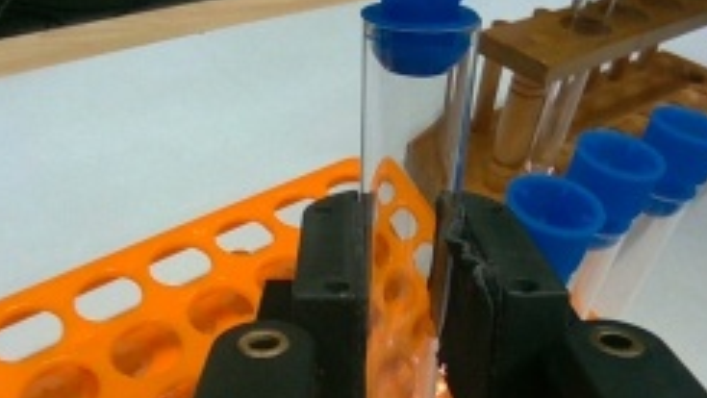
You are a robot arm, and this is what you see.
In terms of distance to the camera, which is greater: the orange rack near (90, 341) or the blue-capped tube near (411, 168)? the orange rack
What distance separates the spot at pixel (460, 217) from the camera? approx. 3.3 inches
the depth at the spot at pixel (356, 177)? approx. 8.9 inches
